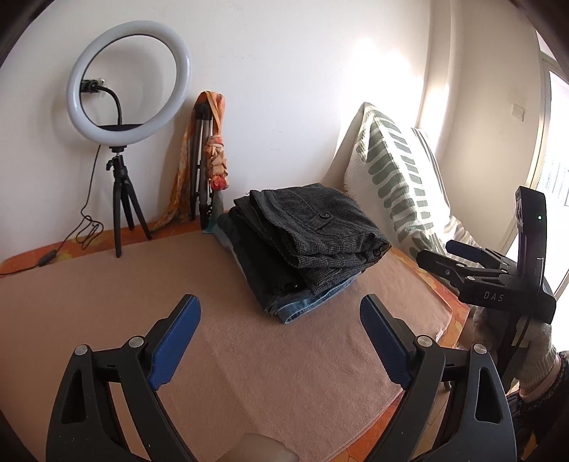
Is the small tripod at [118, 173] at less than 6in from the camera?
No.
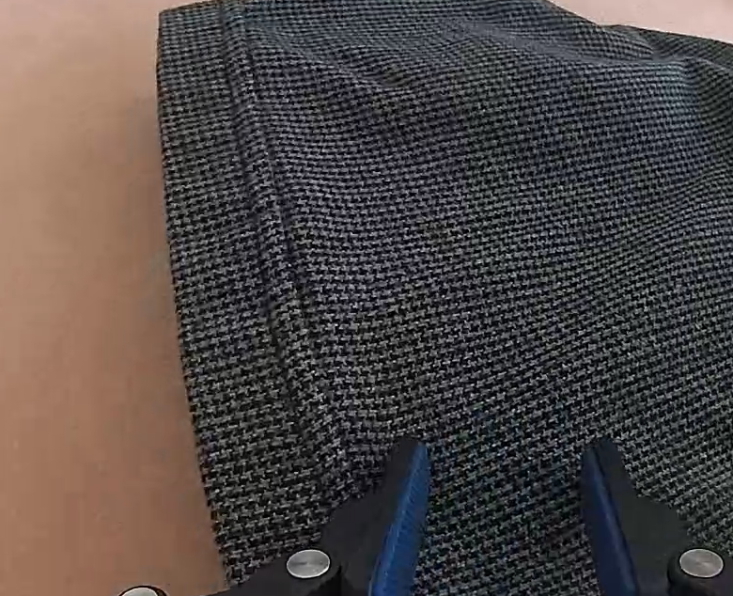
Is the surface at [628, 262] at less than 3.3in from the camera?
No.
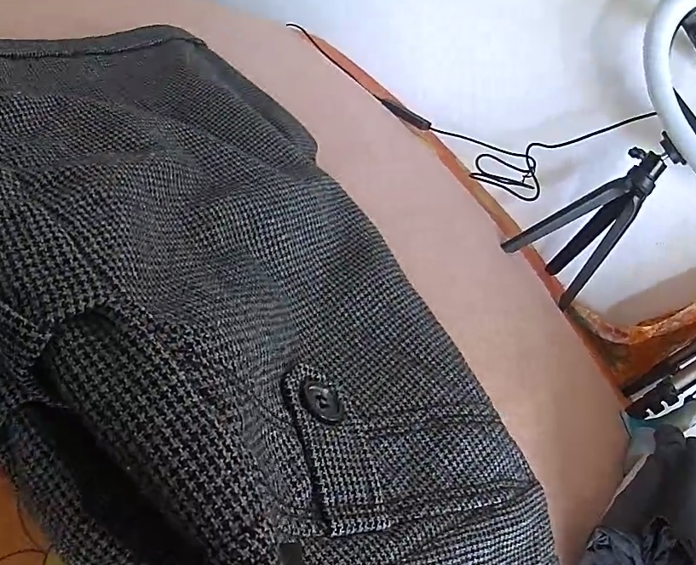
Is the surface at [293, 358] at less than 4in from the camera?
No.
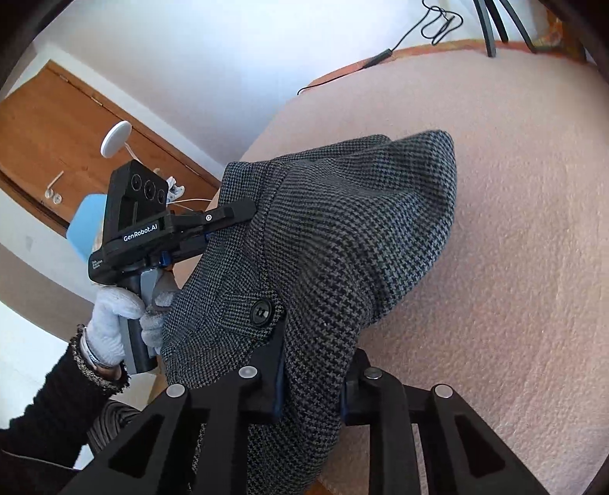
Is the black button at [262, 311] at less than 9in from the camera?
Yes.
